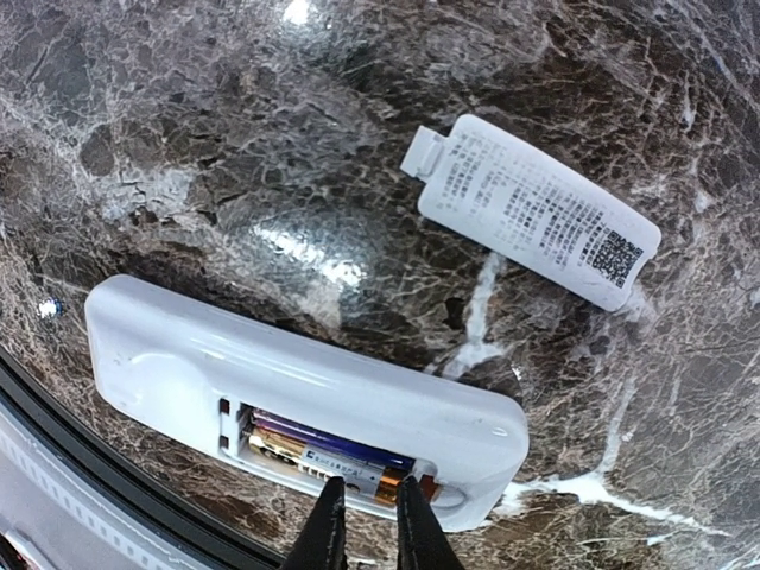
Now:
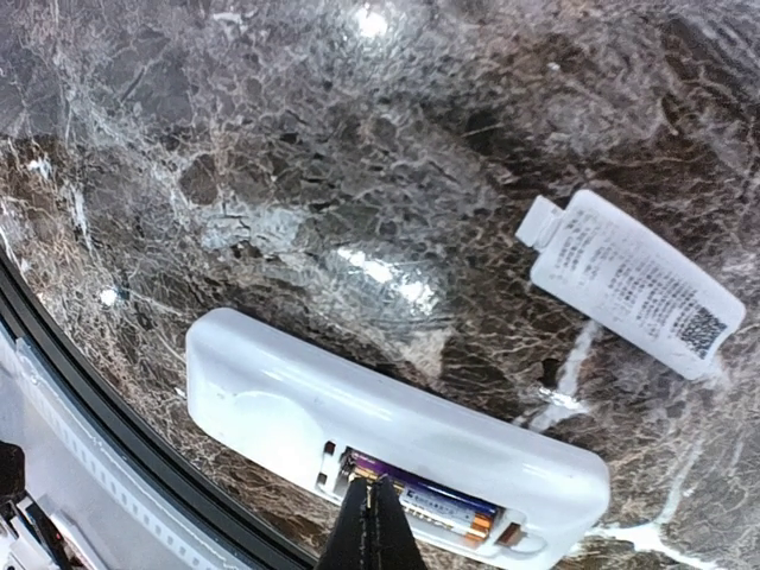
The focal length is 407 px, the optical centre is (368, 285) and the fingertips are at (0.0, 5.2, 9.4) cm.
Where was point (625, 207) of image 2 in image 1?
[515, 131]
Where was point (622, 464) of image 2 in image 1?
[550, 410]
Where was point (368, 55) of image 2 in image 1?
[248, 7]
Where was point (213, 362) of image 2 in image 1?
[107, 328]
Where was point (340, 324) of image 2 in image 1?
[236, 282]
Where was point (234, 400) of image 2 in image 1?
[130, 365]
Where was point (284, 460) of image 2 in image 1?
[186, 425]
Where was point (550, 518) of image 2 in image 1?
[463, 466]
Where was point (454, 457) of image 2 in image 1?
[351, 407]
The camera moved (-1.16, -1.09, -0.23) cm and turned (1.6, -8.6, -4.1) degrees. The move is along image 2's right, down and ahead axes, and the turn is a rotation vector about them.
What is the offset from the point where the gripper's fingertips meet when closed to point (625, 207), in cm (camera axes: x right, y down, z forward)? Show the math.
Match in image 1: (515, 131)
Lens distortion: significant, but it mostly cancels in the depth
With the camera's turn undone = (515, 131) rotated by (-1.6, 8.6, 4.1) degrees = (598, 147)
Disparity in y = 147 - 207 = -60 px
Pixels from centre = 147 - 285 = -138 px
Depth = (focal length · move down - pixels from centre · move ahead) / disparity = (407 · (-1.09) - (-138) · (-0.23)) / (-60) = (-443.63 - 31.74) / (-60) = -475.37 / (-60) = 7.9 cm
Right of the camera ≈ 5.9 cm
Down from the camera ≈ -1.8 cm
From the fingertips = (right, down, depth) - fingertips = (5.9, -1.8, 7.9) - (0.0, 5.2, 9.4) = (5.9, -7.0, -1.5) cm
Would the fingertips close on that exact spot? no
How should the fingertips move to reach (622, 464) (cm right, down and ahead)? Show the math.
Match in image 1: (550, 410)
Lens distortion: too large to triangulate
Depth by eye ≈ 9.5 cm
Right of the camera ≈ 7.4 cm
Down from the camera ≈ 5.2 cm
From the fingertips = (right, down, depth) - fingertips = (7.4, 5.2, 9.5) - (0.0, 5.2, 9.4) = (7.4, 0.0, 0.1) cm
Would the fingertips close on that exact spot? no
